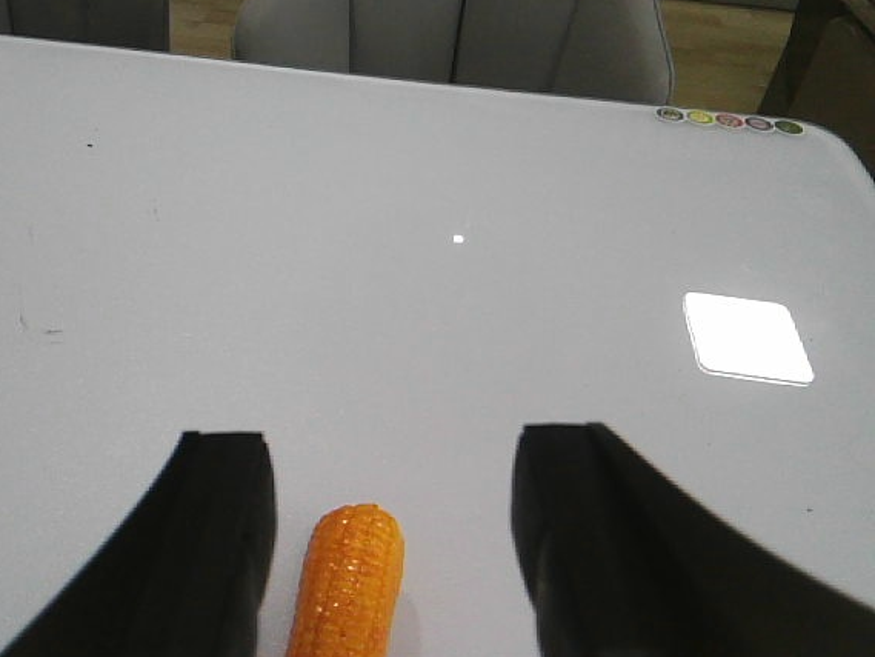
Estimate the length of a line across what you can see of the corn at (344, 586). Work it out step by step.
Real span: about 4.3 cm
Opposite edges: (300, 578), (398, 597)
Span in the image = sqrt((398 - 300)^2 + (597 - 578)^2) = 100 px
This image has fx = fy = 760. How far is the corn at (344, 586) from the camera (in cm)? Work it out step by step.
Distance from the camera = focal length * real span / span in the image = 760 * 4.3 / 100 = 32.7 cm
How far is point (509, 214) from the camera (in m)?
0.603
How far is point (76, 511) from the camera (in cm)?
38.3
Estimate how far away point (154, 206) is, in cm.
58.2
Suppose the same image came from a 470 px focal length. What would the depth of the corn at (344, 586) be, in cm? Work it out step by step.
Distance from the camera = focal length * real span / span in the image = 470 * 4.3 / 100 = 20.2 cm
